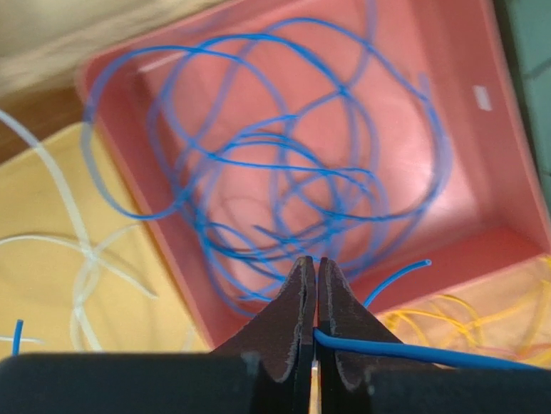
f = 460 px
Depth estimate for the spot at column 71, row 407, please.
3.2 centimetres

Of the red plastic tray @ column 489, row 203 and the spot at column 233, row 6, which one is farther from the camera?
The red plastic tray @ column 489, row 203

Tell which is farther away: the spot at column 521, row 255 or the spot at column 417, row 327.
The spot at column 417, row 327

